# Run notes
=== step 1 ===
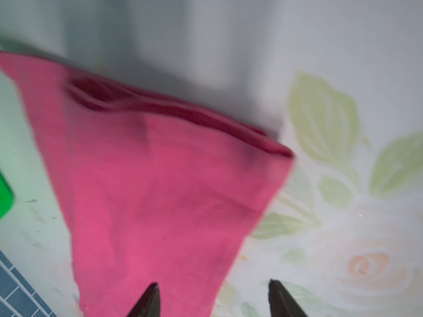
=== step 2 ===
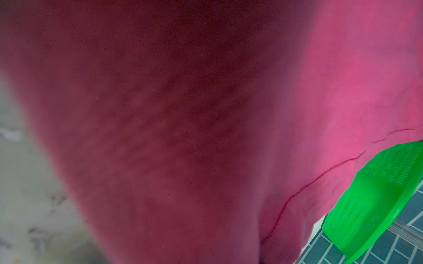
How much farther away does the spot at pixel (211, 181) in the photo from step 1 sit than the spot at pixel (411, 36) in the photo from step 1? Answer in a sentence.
The offset in depth of the spot at pixel (211, 181) in the photo from step 1 relative to the spot at pixel (411, 36) in the photo from step 1 is 5.7 cm.
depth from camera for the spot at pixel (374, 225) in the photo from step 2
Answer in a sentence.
Relative to the camera, the spot at pixel (374, 225) in the photo from step 2 sits at a depth of 31.5 cm.
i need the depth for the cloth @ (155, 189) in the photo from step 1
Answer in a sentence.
Looking through the camera, the cloth @ (155, 189) in the photo from step 1 is about 16.3 cm away.
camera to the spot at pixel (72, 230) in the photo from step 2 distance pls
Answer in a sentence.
The picture puts the spot at pixel (72, 230) in the photo from step 2 at a depth of 5.3 cm.
